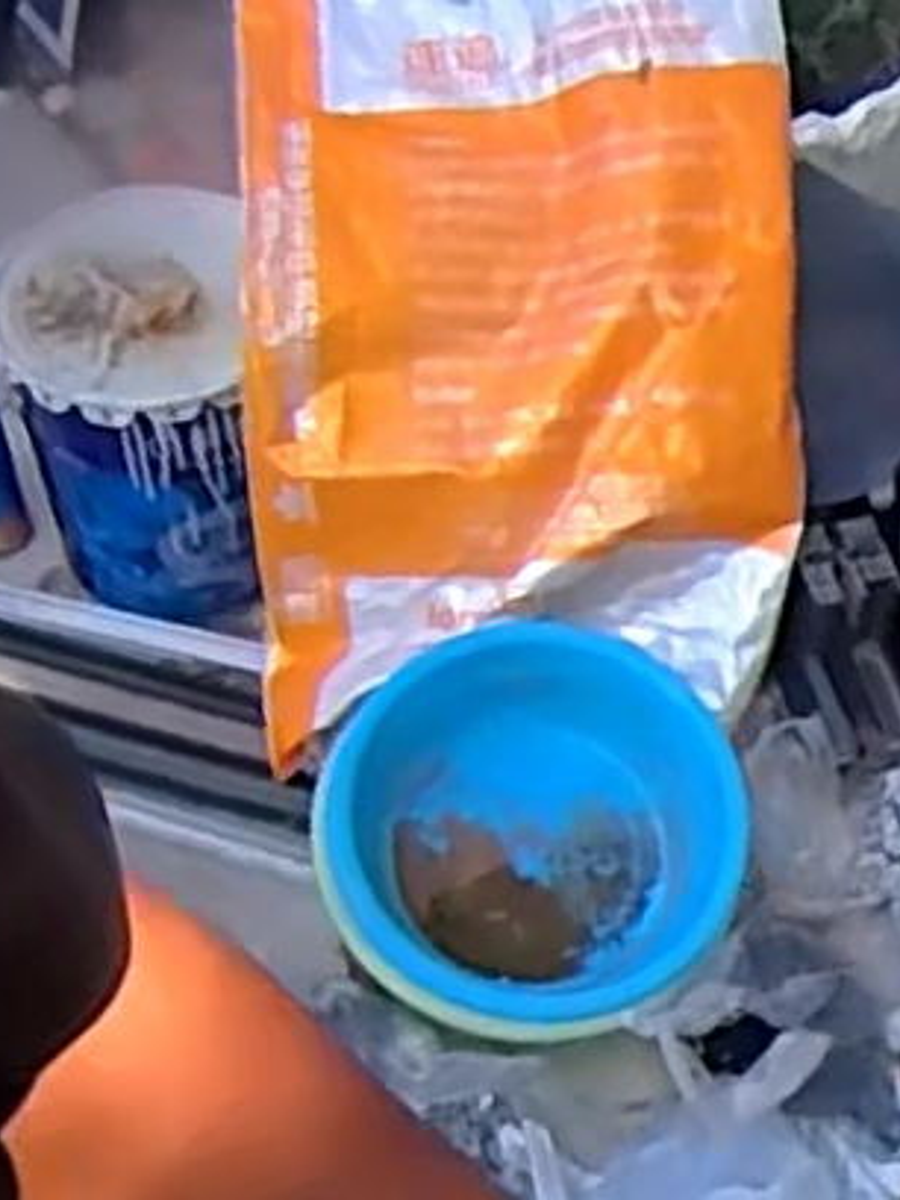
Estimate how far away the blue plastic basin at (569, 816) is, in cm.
170.0
